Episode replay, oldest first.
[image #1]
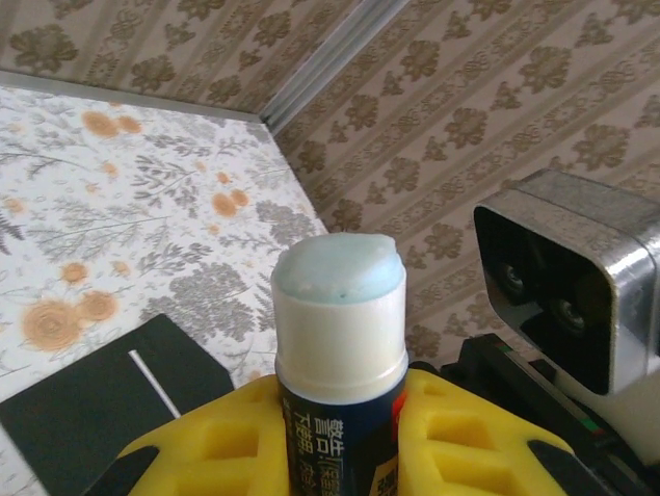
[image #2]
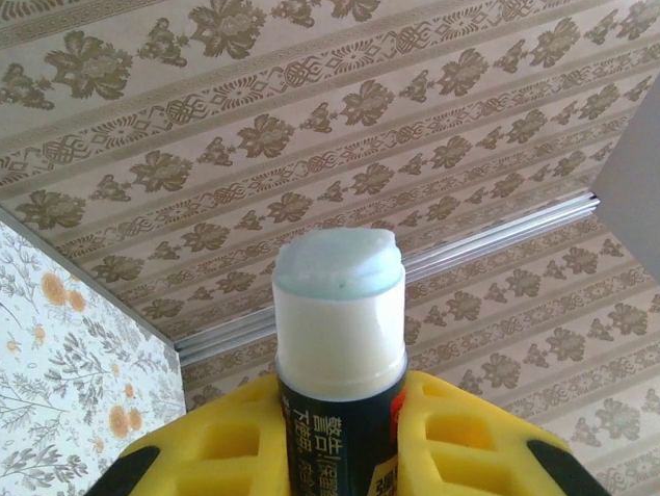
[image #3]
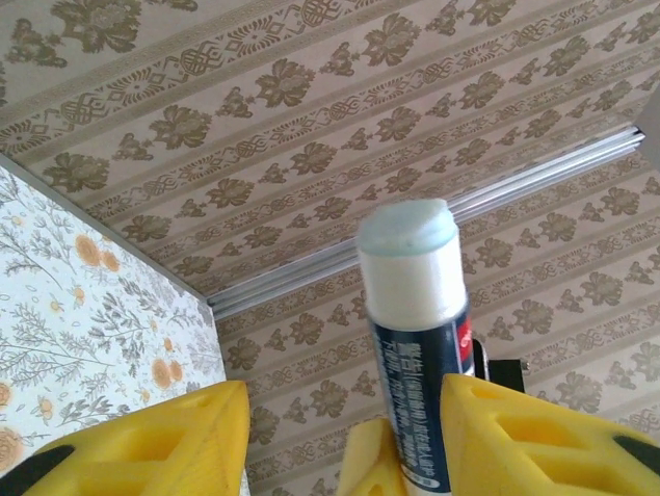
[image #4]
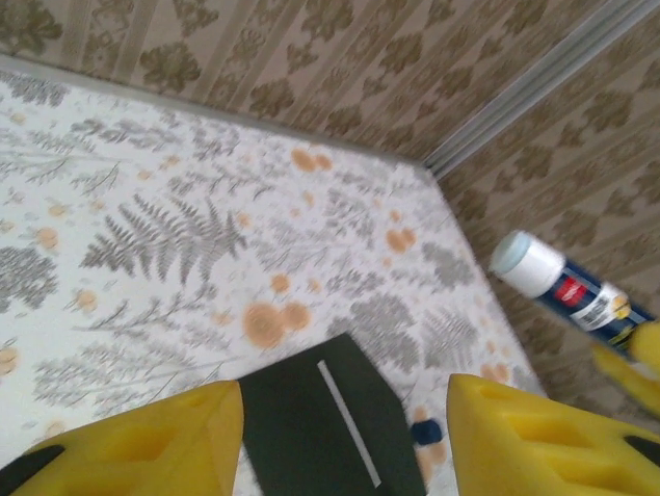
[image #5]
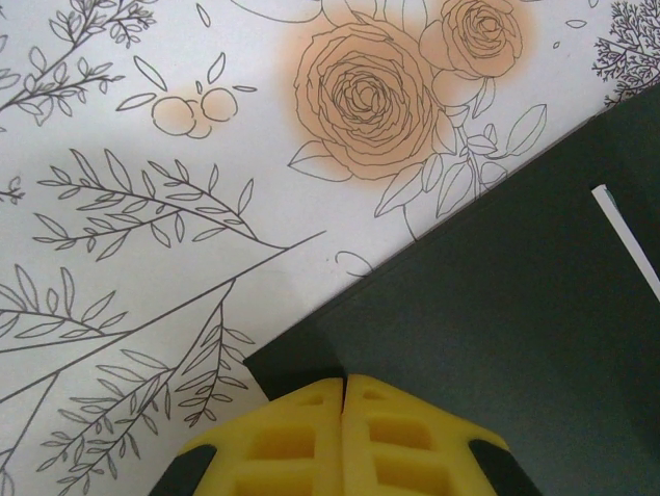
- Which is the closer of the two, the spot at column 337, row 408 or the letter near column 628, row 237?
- The spot at column 337, row 408
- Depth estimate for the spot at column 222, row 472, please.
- 5.8 centimetres
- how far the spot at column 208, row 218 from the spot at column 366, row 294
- 4.1 centimetres
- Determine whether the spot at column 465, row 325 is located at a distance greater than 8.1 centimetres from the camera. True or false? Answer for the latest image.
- True
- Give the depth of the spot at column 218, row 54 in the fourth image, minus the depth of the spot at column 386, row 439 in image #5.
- 40.5 centimetres
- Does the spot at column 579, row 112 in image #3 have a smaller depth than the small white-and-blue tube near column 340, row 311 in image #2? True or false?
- False
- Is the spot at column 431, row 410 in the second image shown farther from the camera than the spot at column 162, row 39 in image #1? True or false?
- False
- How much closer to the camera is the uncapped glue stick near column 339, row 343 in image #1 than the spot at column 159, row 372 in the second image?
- 60.3 centimetres
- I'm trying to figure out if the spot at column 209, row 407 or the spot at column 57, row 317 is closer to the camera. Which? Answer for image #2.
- The spot at column 209, row 407
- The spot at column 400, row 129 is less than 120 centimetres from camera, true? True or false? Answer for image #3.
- True
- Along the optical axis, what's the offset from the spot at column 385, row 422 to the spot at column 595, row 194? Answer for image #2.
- 81.8 centimetres
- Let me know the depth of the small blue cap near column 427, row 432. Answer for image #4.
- 42.5 centimetres
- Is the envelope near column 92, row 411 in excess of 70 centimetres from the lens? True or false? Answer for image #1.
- False
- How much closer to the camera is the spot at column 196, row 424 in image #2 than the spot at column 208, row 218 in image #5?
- 2.1 centimetres
